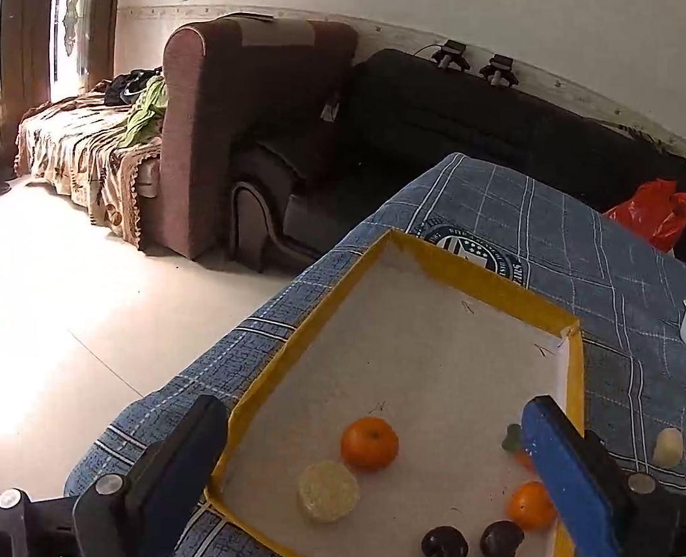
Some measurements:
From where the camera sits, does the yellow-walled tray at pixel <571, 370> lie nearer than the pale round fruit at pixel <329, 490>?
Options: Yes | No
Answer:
No
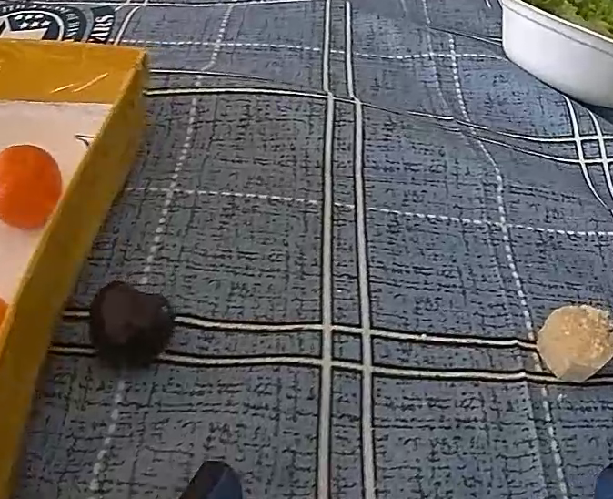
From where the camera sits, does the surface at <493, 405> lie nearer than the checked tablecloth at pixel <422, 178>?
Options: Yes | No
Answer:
Yes
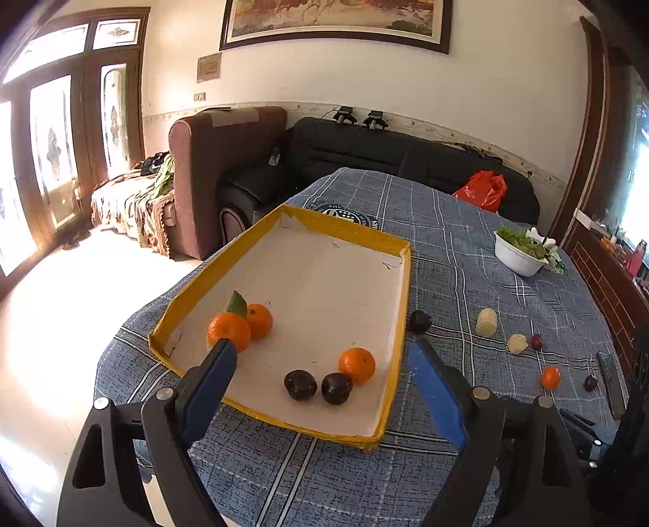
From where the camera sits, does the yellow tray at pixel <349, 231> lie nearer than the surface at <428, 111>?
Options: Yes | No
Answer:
Yes
